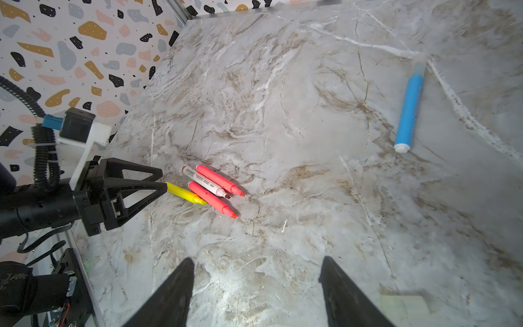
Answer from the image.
If the blue pen near <414, 86> rolls and bumps the white pen near <213, 187>, does the white pen near <213, 187> get pushed left or right as the camera sees it?
Answer:
Left
From the camera's view, which side of the white pen near <213, 187> should I push, right or left, to slide it toward the blue pen near <414, 86>?
Answer:
Left
Leaving out the nearer of the blue pen near <414, 86> and the yellow pen near <173, 188> to the camera, is the yellow pen near <173, 188> the one left?
Answer:
Yes
For the yellow pen near <173, 188> and the blue pen near <414, 86> to be equally far from the camera by moving only the yellow pen near <173, 188>, should the yellow pen near <173, 188> go toward the camera or away from the camera?
Answer:
Toward the camera
